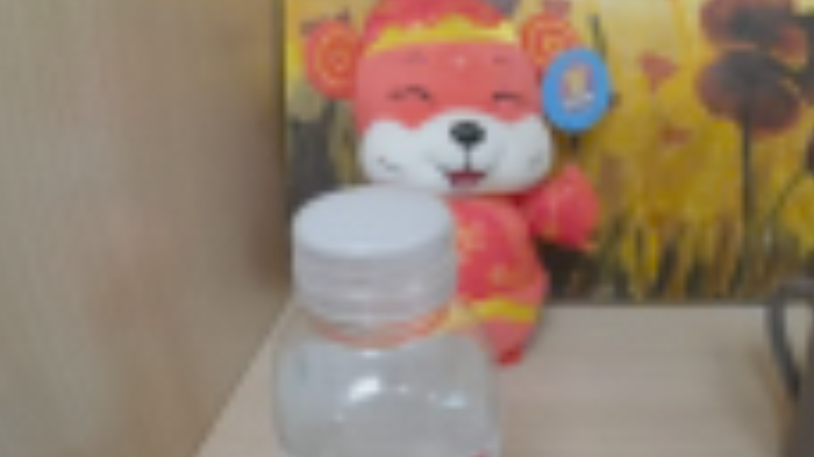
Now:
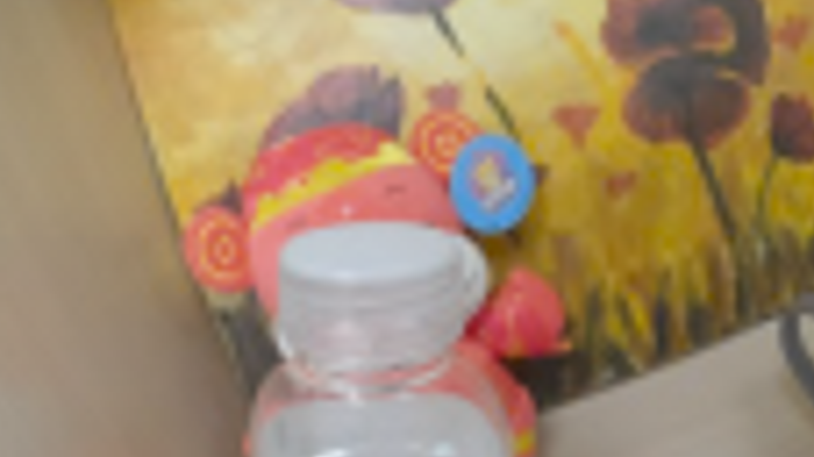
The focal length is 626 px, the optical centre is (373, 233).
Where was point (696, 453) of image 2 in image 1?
[664, 380]
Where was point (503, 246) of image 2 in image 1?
[566, 144]
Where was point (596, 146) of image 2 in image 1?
[665, 96]
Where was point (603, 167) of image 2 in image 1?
[664, 116]
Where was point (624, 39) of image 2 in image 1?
[717, 22]
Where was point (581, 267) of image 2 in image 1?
[619, 190]
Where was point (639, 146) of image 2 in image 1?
[699, 111]
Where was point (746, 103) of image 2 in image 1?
[797, 116]
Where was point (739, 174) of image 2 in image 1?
[770, 171]
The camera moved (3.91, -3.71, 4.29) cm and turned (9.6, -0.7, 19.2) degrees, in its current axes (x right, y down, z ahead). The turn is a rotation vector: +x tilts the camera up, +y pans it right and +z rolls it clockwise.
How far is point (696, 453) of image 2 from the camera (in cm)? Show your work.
Match in image 1: (664, 380)
Lens distortion: too large to triangulate
Depth ~ 29.1 cm
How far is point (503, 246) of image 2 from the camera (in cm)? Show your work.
Match in image 1: (566, 144)
Lens distortion: small
Corrected for the turn = (566, 144) rotated by (-9.6, 0.7, -19.2) degrees = (549, 189)
Shift in y = 189 - 246 = -57 px
Pixels from centre = 189 - 233 = -44 px
Depth = (focal length * move down - pixels from centre * move ahead) / shift = (626 * (-3.71) - (-44) * 4.29) / (-57) = (-2322.46 - (-188.76)) / (-57) = -2133.7 / (-57) = 37.4 cm
